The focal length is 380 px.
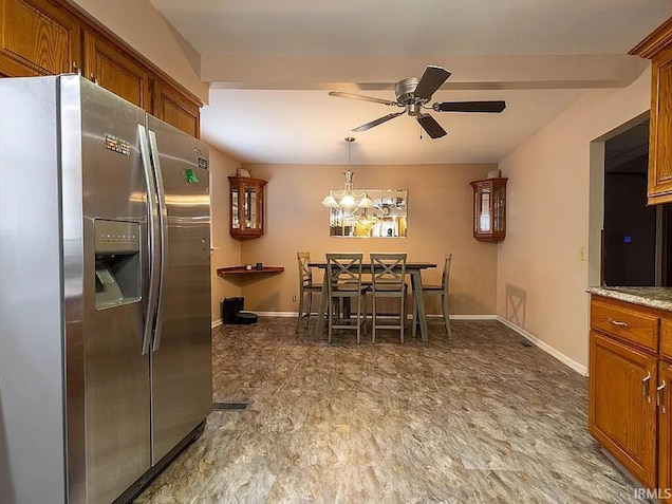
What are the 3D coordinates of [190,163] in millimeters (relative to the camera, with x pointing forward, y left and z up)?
(2031, 768, 469)

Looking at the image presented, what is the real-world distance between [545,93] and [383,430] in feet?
9.93

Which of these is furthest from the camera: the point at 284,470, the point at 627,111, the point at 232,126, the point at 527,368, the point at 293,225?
the point at 293,225

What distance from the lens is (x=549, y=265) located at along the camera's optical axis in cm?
409

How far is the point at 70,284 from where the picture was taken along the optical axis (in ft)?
4.37

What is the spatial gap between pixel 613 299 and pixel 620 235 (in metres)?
4.75

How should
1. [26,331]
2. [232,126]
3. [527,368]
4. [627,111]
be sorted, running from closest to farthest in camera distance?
[26,331]
[627,111]
[527,368]
[232,126]

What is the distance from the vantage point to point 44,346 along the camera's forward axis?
1.33 meters

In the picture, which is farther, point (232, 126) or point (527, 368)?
point (232, 126)

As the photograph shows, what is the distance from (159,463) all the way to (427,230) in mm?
4992

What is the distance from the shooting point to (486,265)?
19.7 ft

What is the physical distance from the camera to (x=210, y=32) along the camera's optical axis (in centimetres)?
247

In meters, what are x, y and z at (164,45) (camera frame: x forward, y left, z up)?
(2.34, 1.05, 1.26)

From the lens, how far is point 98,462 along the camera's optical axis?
1.43 meters

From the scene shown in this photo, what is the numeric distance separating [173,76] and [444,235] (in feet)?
15.1

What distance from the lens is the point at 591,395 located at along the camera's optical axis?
215 centimetres

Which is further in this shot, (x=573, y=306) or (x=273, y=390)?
(x=573, y=306)

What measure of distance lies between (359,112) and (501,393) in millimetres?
2770

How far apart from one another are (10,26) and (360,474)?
241cm

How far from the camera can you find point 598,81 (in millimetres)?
2750

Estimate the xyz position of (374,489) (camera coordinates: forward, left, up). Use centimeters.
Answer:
(180, -18, -112)

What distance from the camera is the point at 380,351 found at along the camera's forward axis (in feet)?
13.7

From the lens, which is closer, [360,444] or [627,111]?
[360,444]
